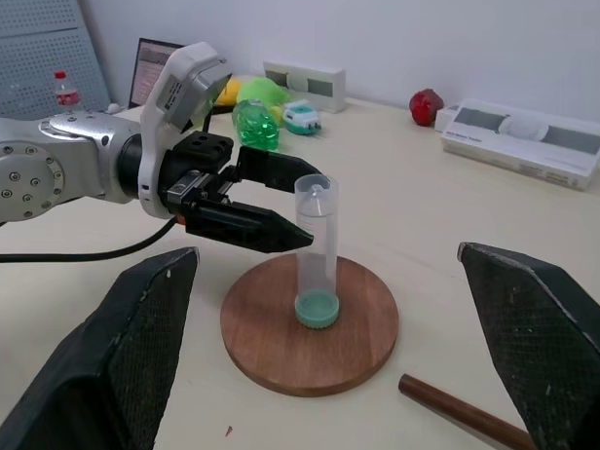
I want to know how far point (241, 159) is from point (503, 176). Use centimetres.
=> about 40.4 cm
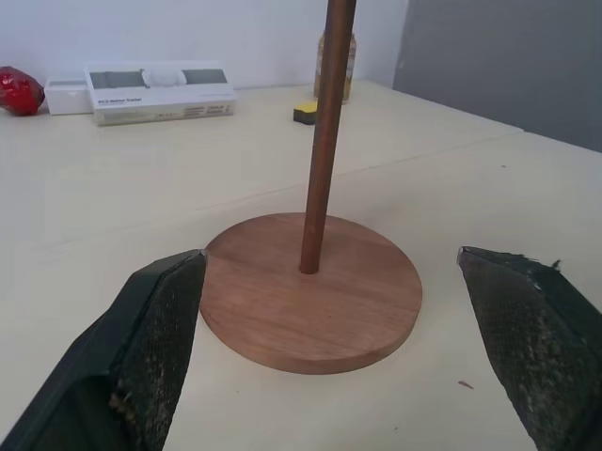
I want to know how far point (388, 268) is from point (361, 357). Use centimetres.
=> about 8.3 cm
